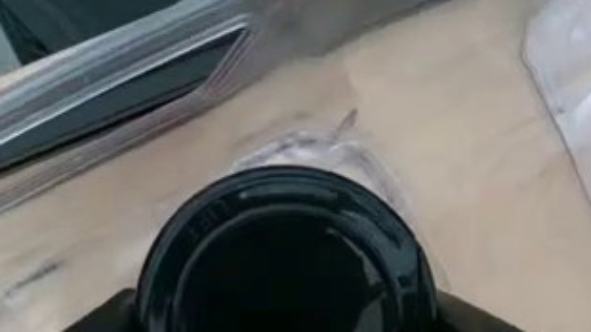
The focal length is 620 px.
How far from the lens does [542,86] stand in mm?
194

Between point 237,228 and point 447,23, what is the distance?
0.129 m

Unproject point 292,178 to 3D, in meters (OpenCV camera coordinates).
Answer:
(-0.001, 0.002, 0.087)

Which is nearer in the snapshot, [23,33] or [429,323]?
[429,323]

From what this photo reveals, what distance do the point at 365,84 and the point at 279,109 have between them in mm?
26

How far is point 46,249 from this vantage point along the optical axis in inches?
6.72

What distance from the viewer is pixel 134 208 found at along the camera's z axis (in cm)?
17.4

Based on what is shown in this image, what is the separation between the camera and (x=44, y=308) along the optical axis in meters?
0.170

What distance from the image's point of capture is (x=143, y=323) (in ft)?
0.276

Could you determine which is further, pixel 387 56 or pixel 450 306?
pixel 387 56

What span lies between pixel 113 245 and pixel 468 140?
0.355 feet

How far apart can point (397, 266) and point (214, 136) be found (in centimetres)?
10.2

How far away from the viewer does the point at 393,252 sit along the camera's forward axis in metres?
0.087

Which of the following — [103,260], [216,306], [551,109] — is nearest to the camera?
[216,306]

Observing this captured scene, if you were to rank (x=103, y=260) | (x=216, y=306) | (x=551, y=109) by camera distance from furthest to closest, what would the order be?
(x=551, y=109)
(x=103, y=260)
(x=216, y=306)

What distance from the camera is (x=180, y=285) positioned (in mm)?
83

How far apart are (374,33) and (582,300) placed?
100mm

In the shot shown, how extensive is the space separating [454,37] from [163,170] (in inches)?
3.71

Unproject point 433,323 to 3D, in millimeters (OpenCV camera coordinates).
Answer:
(20, 23, 92)

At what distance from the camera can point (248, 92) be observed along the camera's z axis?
0.181 metres

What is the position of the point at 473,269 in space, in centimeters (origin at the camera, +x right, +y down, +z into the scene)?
(5.2, 3.1, 18.8)

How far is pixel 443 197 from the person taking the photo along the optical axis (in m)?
0.188
